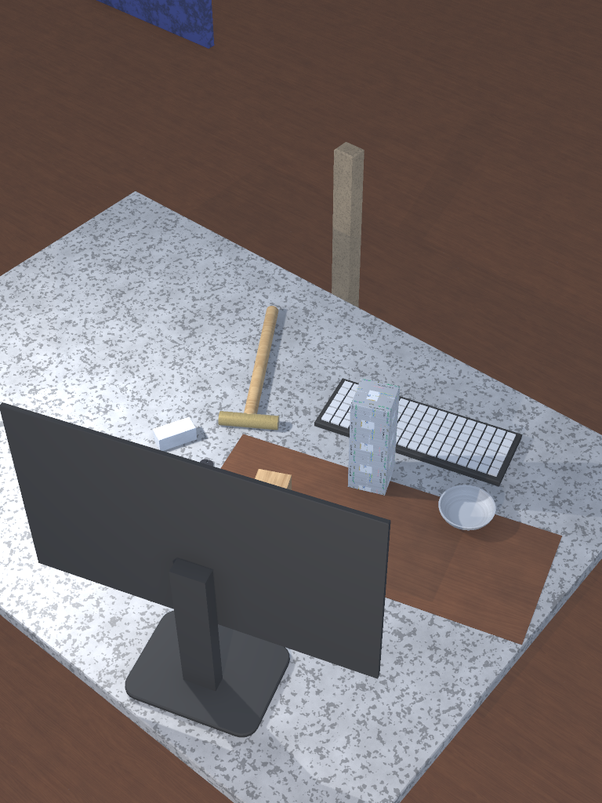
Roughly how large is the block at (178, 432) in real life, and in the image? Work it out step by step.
Physical size ≈ 7.6 cm
Edges: (154, 441), (194, 427)
Size in pixels = √((194 - 154)² + (441 - 427)²) = 42 px
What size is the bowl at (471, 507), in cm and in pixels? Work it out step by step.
Physical size ≈ 9.5 cm
Edges: (439, 507), (495, 507)
Size in pixels = 495 - 439 = 56 px
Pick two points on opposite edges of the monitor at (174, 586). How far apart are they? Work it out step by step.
Physical size ≈ 54.8 cm
Edges: (33, 543), (381, 649)
Size in pixels = √((381 - 33)² + (649 - 543)²) = 364 px
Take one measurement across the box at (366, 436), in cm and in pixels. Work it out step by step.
Physical size ≈ 8.2 cm
Edges: (350, 435), (396, 438)
Size in pixels = √((396 - 350)² + (438 - 435)²) = 46 px
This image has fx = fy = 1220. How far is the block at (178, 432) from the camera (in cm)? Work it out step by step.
Depth = focal length × physical size / size in pixels = 1220 × 7.6 / 42 = 220.8 cm
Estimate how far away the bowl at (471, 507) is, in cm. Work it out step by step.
Depth = focal length × physical size / size in pixels = 1220 × 9.5 / 56 = 207.0 cm
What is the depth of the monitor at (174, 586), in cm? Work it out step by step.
Depth = focal length × physical size / size in pixels = 1220 × 54.8 / 364 = 183.7 cm
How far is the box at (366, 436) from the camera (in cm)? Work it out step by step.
Depth = focal length × physical size / size in pixels = 1220 × 8.2 / 46 = 217.5 cm
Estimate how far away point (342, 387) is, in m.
2.32
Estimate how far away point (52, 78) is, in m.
4.87
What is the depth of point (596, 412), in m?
3.53
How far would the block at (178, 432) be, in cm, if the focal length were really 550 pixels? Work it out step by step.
Depth = focal length × physical size / size in pixels = 550 × 7.6 / 42 = 99.5 cm
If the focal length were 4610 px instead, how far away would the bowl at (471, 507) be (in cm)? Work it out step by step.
Depth = focal length × physical size / size in pixels = 4610 × 9.5 / 56 = 782.1 cm
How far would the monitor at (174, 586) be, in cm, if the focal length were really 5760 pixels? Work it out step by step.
Depth = focal length × physical size / size in pixels = 5760 × 54.8 / 364 = 867.2 cm
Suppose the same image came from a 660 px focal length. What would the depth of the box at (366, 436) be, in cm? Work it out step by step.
Depth = focal length × physical size / size in pixels = 660 × 8.2 / 46 = 117.7 cm
